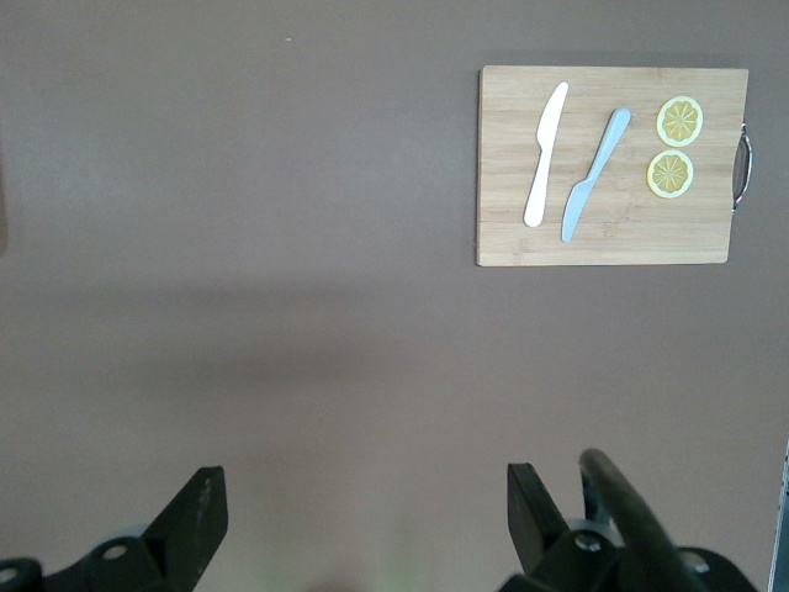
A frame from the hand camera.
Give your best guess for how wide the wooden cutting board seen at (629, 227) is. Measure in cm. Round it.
32 centimetres.

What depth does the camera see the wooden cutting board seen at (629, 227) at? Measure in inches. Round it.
24 inches.

